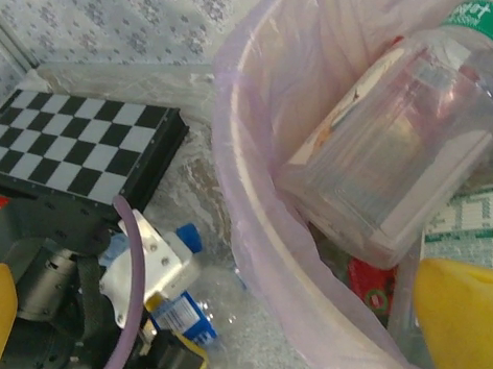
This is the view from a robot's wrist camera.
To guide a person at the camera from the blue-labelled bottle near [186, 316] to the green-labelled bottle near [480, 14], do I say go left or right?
Right.
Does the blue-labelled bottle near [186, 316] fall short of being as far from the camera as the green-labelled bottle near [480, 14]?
No.
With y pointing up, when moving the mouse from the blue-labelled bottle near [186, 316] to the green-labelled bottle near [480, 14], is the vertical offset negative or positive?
Positive.
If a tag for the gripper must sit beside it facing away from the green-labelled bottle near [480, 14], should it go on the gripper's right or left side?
Left.
